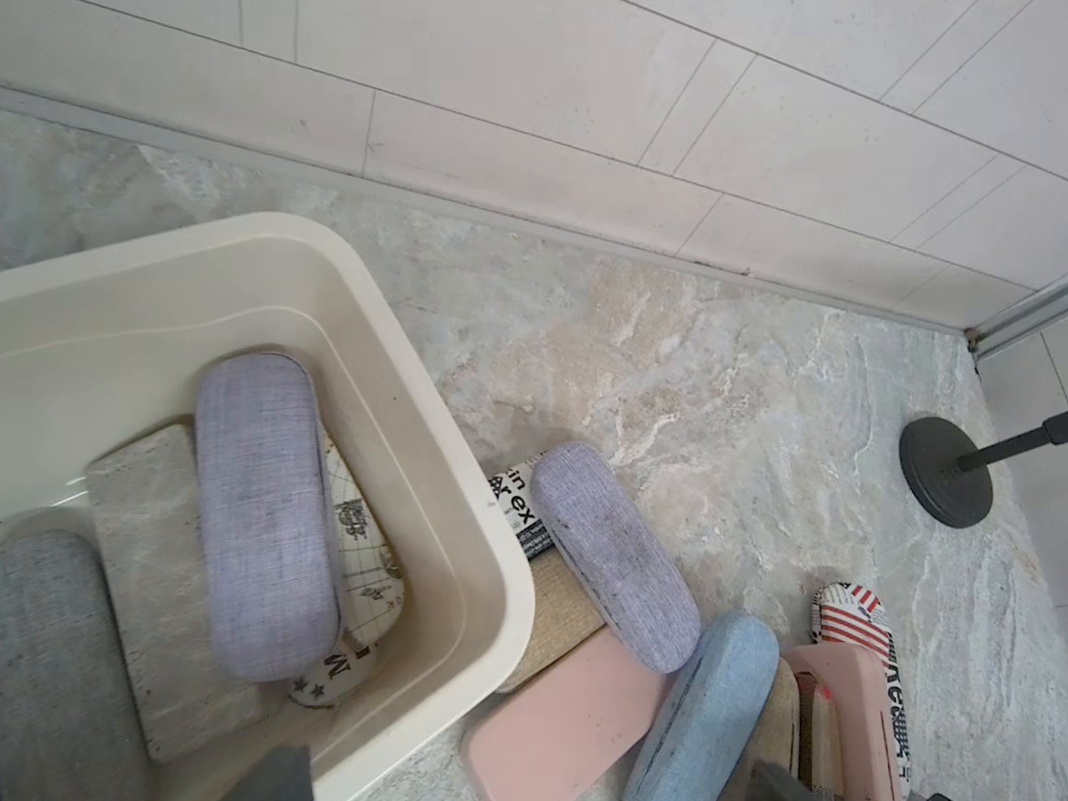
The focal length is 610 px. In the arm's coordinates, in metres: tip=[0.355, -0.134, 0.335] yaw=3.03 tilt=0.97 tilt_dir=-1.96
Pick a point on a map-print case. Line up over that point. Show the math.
Map-print case: pixel (360, 543)
Spot straight below the gripper: (380, 747)
Gap right in the picture ≈ -0.006 m
Gap up in the picture ≈ 0.095 m
Picture right, in the arm's axes = (cos(yaw), sin(yaw)) = (cos(3.03), sin(3.03)) = (-0.994, 0.111)
Picture up, in the arm's axes = (-sin(yaw), cos(yaw)) = (-0.111, -0.994)
Move = gap right · picture right + gap up · picture up = -0.006 · (-0.994, 0.111) + 0.095 · (-0.111, -0.994) = (-0.005, -0.095) m
New position = tip + move = (0.355, -0.134) + (-0.005, -0.095) = (0.350, -0.229) m
Length of the move = √((-0.005)² + (-0.095)²) = 0.095 m
Already lined up (within 0.02 m)? 0.095 ≥ 0.02, so no
